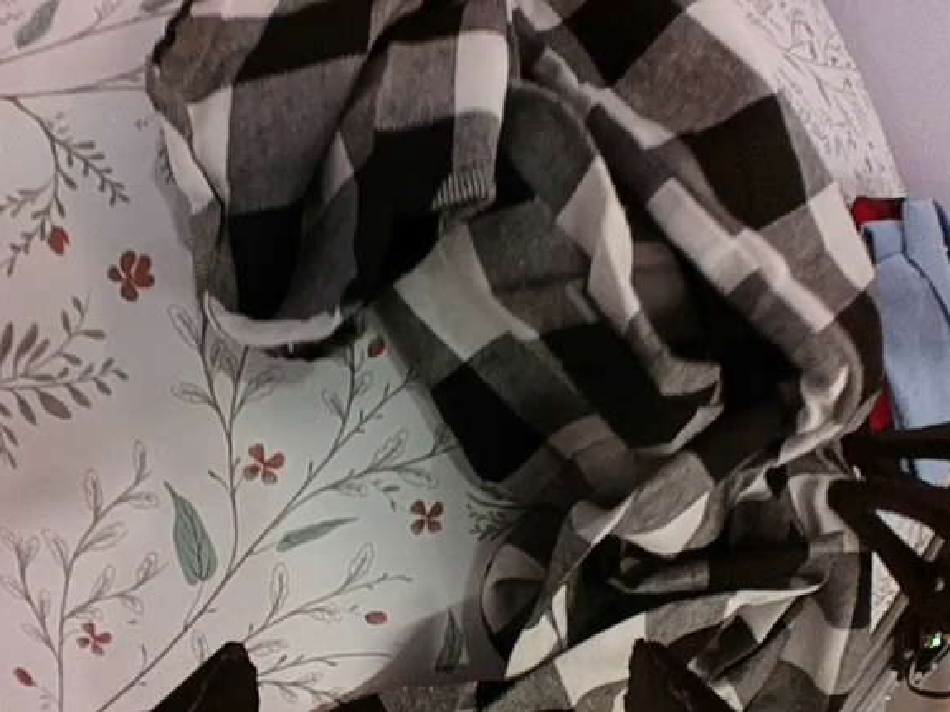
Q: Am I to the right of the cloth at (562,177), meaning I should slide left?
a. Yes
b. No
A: b
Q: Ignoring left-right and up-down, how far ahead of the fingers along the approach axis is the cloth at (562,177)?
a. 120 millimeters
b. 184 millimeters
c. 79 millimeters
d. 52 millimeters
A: c
